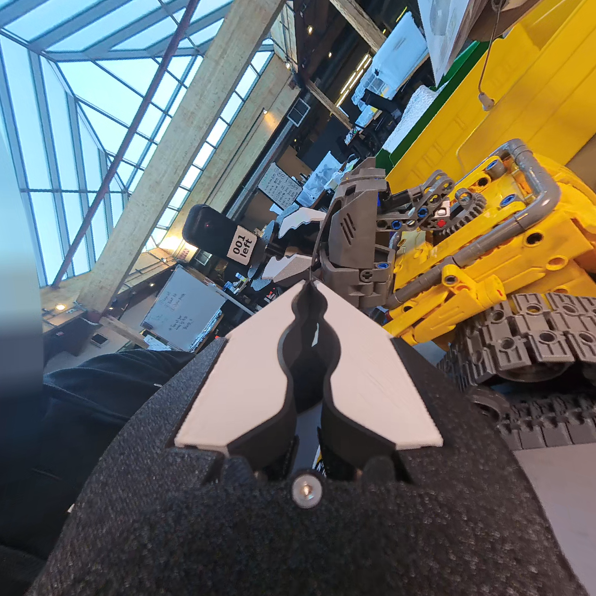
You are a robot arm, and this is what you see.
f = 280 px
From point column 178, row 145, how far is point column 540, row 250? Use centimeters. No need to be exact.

570 centimeters

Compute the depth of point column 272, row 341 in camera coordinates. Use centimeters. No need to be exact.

9 centimeters

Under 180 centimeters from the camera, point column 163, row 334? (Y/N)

N

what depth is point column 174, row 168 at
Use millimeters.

4925 millimeters

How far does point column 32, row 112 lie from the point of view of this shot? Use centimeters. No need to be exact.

473 centimeters

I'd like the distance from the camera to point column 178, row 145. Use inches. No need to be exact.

190 inches

